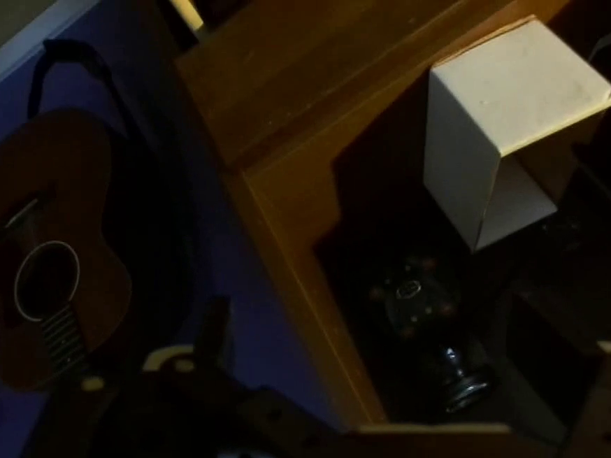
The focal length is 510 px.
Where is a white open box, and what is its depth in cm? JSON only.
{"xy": [519, 91], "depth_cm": 32.9}
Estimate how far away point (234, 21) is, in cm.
41.1
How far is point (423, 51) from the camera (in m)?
0.347
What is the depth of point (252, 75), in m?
0.384
